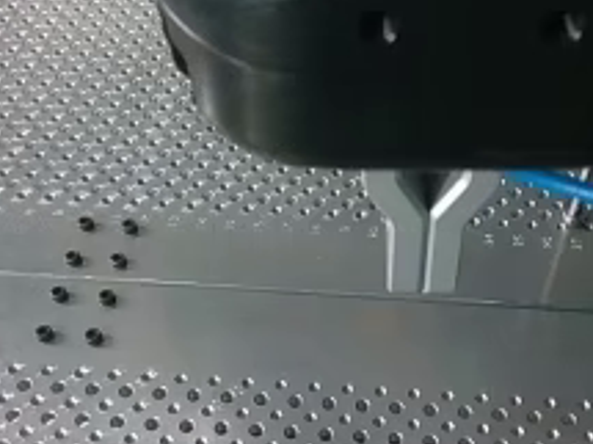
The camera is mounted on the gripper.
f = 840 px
Input: Could you check if the spot at pixel (525, 304) is closer to the camera than 20 centimetres? Yes or no?
Output: No.
Input: Could you check if the spot at pixel (591, 381) is closer to the camera than 20 centimetres? Yes or no?
Output: No.
Input: Could you check if the spot at pixel (525, 423) is closer to the camera than 40 centimetres? Yes or no?
Output: No.
Input: Could you check if the spot at pixel (216, 282) is closer to the camera than 130 centimetres? Yes or no?
Output: Yes.
Input: Could you check if the spot at pixel (318, 210) is closer to the camera than 110 centimetres? Yes or no?
Output: Yes.
